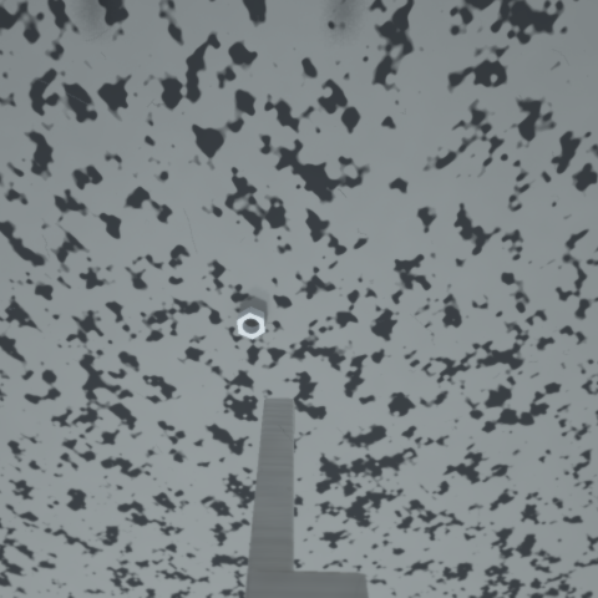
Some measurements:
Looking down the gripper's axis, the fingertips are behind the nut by 10.6 cm.
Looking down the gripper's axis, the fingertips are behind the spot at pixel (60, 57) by 10.5 cm.
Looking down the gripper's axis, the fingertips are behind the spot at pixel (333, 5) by 10.5 cm.
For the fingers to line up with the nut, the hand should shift 2.3 cm right.
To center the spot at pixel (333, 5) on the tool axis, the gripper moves 6.0 cm right and 10.9 cm up.
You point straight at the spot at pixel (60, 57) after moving 4.6 cm left and 9.1 cm up.
